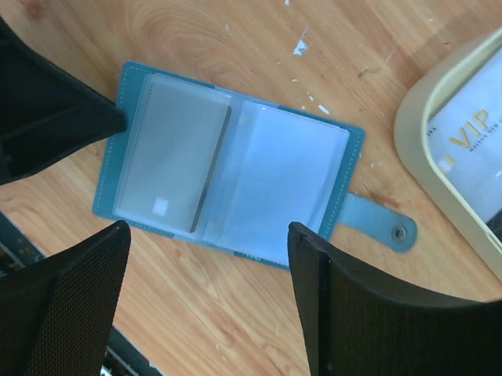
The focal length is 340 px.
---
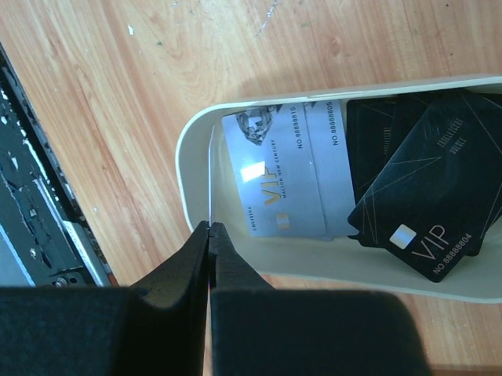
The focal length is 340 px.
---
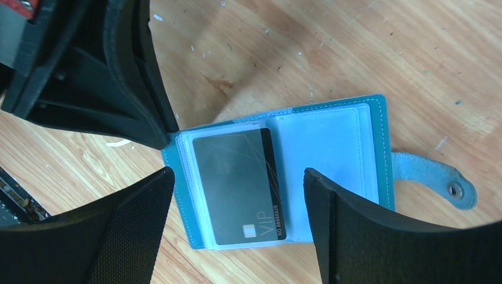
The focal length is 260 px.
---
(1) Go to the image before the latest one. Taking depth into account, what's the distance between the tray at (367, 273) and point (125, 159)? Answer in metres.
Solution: roughly 0.200 metres
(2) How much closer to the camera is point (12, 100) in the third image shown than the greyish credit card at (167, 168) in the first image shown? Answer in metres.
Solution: 0.101 metres
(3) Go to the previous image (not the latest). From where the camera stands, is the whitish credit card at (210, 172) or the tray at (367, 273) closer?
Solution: the tray
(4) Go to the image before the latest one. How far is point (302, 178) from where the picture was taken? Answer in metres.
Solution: roughly 0.210 metres
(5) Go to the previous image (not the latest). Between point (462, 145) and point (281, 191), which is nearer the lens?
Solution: point (462, 145)
